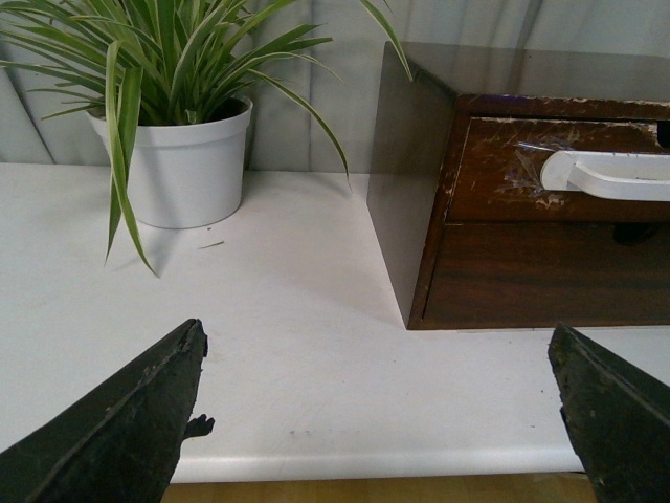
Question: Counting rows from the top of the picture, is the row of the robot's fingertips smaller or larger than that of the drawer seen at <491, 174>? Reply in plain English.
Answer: The row number is larger for the robot's fingertips.

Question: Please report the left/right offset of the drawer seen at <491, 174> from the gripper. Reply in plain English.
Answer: Close to 0.101 metres right.

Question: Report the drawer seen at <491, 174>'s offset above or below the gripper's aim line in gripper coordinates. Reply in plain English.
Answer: Move the gripper 0.029 metres down.

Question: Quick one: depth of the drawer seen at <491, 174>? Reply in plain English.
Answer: Depth: 0.294 metres.

